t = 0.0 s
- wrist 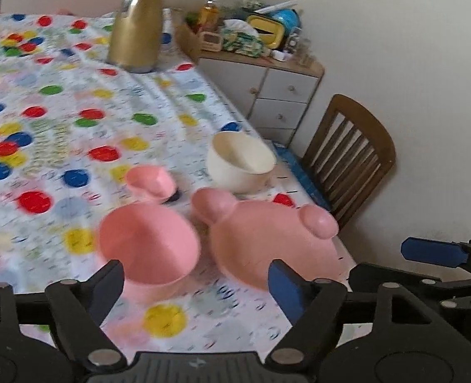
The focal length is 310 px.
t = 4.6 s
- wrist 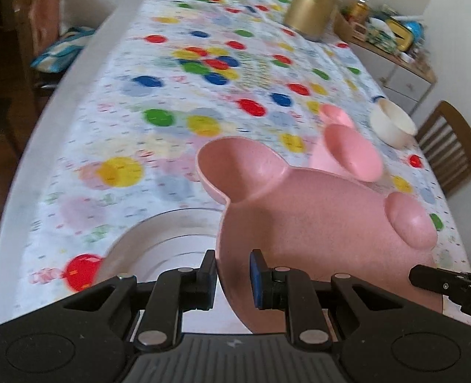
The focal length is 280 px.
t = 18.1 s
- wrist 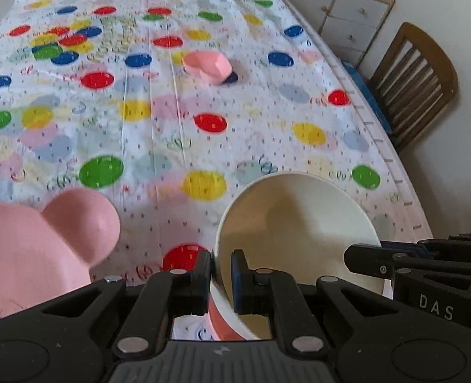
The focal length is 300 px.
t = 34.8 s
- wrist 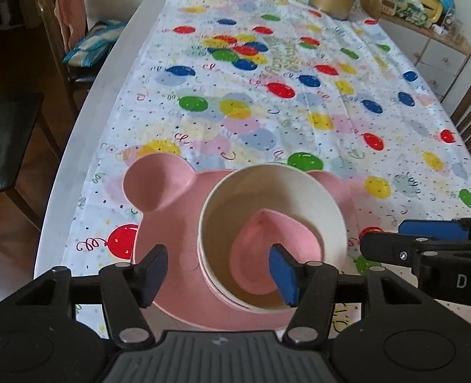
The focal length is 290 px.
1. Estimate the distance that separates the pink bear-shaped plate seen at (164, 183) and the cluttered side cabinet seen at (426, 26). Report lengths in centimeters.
131.6
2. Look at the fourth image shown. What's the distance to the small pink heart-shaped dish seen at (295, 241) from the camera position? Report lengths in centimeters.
24.0
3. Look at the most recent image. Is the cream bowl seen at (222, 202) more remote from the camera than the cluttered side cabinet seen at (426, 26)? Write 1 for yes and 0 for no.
0
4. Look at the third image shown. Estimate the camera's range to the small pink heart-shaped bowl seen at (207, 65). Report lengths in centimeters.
44.7
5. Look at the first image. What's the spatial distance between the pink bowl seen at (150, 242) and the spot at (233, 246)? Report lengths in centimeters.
11.2
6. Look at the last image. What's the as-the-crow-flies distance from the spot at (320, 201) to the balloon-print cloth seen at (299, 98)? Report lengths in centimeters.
30.6
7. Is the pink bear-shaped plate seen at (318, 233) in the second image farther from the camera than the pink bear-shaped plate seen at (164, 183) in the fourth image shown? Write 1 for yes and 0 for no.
0
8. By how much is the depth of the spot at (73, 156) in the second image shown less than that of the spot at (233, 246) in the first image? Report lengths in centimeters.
11.8
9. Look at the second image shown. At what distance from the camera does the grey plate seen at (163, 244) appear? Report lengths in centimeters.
25.1
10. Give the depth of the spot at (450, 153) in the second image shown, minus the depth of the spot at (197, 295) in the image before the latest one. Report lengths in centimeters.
86.7
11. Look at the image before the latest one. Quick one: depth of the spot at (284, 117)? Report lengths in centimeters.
42.3
